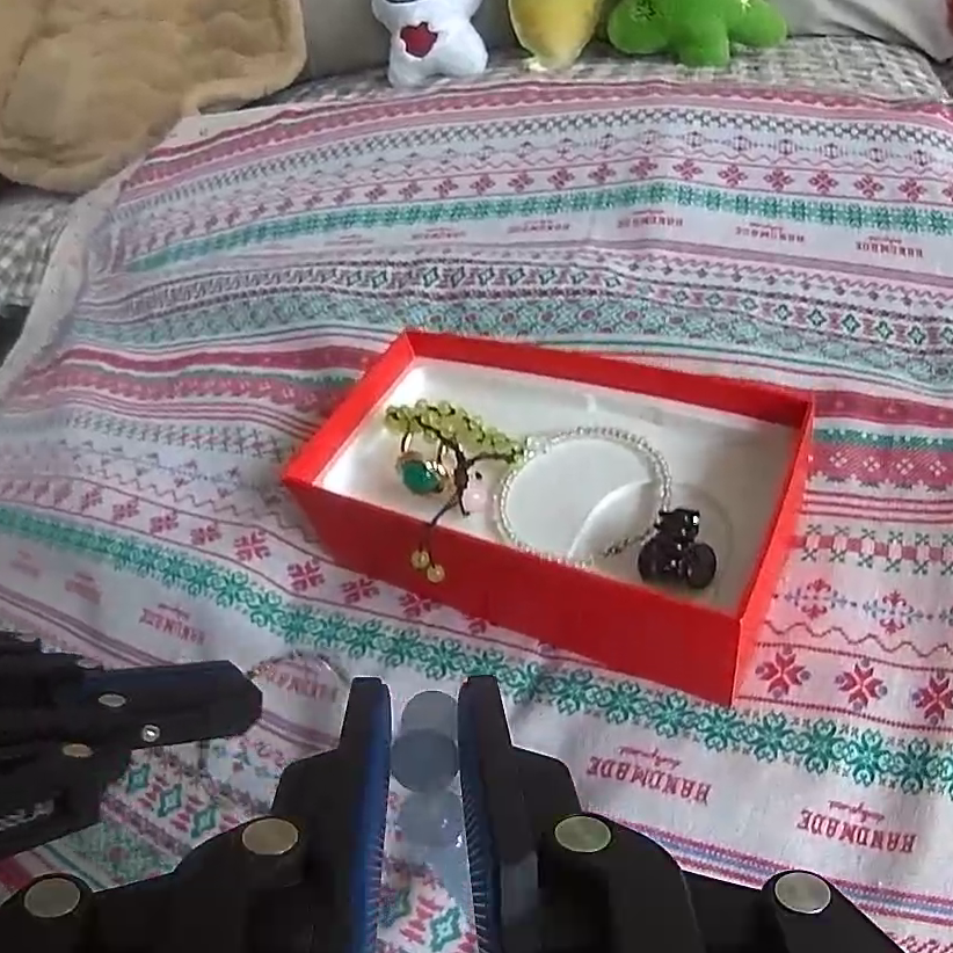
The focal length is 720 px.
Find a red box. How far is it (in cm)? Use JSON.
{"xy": [664, 634], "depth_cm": 20.3}
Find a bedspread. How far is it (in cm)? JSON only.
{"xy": [947, 289], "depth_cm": 29.1}
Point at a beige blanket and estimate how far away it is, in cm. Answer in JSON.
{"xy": [136, 1], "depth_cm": 75.0}
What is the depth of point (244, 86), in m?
0.690
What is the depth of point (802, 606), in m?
0.227
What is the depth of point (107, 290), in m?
0.576
